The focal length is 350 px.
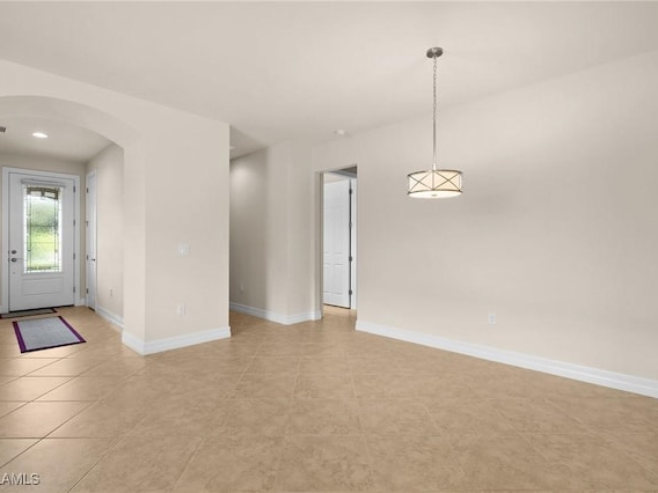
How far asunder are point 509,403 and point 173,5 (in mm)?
3747

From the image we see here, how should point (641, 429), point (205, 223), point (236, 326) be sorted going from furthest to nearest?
point (236, 326)
point (205, 223)
point (641, 429)

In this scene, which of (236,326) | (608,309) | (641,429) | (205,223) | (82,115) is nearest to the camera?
(641,429)

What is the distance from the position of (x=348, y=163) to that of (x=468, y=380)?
3.29 metres

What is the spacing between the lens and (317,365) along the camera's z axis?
11.6ft

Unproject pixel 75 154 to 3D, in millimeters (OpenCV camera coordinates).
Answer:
(-4373, -1592, 5982)

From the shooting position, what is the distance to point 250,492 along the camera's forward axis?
173cm

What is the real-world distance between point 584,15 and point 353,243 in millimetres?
4791

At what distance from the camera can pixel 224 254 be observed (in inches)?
178

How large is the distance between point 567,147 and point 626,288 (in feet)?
4.41

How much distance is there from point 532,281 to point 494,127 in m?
1.65

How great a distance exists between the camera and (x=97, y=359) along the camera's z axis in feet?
12.0

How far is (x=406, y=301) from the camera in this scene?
175 inches

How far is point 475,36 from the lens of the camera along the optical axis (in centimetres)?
258

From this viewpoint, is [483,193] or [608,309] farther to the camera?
[483,193]

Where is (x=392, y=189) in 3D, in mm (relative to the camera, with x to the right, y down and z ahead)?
(837, -761, 4579)

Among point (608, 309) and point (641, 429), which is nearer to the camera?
point (641, 429)

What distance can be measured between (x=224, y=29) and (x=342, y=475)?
3.00 metres

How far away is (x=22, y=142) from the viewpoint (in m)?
5.35

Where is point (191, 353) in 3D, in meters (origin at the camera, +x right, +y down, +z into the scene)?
(-1.54, 1.20, 3.87)

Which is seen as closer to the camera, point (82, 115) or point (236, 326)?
point (82, 115)

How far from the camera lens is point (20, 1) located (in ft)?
7.33

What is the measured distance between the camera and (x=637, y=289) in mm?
2861
